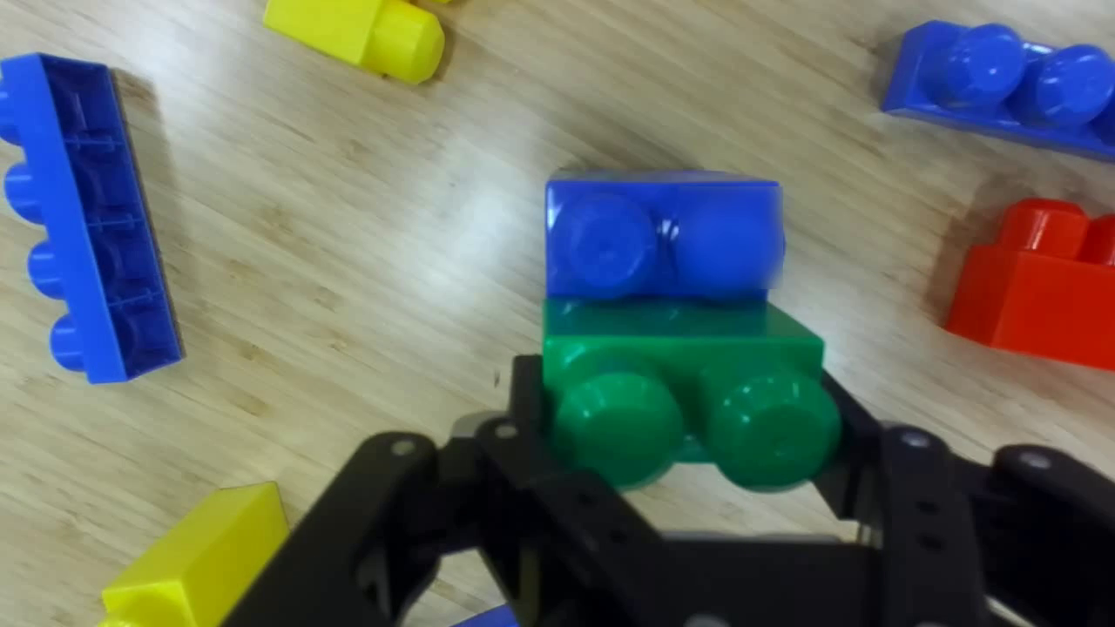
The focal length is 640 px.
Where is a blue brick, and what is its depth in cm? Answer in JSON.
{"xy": [664, 233], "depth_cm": 17.0}
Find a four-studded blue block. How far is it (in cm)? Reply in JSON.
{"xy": [71, 190], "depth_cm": 24.4}
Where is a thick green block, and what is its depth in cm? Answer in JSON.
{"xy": [683, 380], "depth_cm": 14.5}
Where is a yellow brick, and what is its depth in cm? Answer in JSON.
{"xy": [179, 589], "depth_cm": 22.9}
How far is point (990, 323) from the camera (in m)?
0.247
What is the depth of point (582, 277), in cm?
16.7
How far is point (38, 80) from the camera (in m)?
0.235
